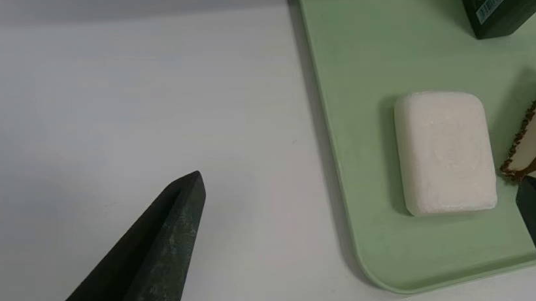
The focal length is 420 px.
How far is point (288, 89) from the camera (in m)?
0.301
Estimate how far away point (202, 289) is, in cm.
26.1
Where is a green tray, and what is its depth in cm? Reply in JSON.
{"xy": [396, 46], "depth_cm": 32.3}
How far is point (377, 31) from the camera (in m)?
0.323
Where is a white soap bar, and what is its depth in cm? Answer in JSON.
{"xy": [448, 173], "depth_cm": 27.7}
